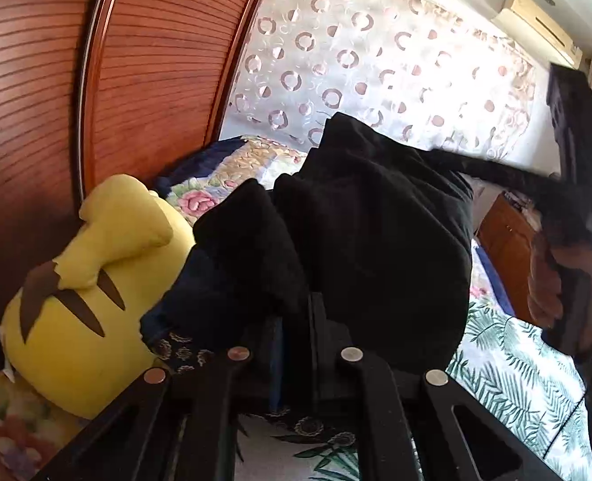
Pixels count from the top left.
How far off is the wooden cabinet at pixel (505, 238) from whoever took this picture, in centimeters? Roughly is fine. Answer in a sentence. Along the camera's viewing axis, the wooden cabinet at pixel (505, 238) is 161 centimeters out.
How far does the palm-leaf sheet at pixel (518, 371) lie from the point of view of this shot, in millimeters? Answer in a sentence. The camera is separated from the palm-leaf sheet at pixel (518, 371) by 253 millimeters.
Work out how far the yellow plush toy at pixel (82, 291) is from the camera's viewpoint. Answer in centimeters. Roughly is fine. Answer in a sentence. Relative to the camera, the yellow plush toy at pixel (82, 291) sits at a depth of 23 centimeters.
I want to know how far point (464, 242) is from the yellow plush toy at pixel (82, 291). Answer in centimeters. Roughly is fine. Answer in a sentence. The distance separating point (464, 242) and the yellow plush toy at pixel (82, 291) is roughly 35 centimeters.
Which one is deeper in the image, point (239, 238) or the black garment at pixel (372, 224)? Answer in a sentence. In this photo, of the black garment at pixel (372, 224) and point (239, 238), the more distant one is the black garment at pixel (372, 224).
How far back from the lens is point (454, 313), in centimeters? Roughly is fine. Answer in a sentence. In this image, the depth of point (454, 313) is roughly 14 centimeters.
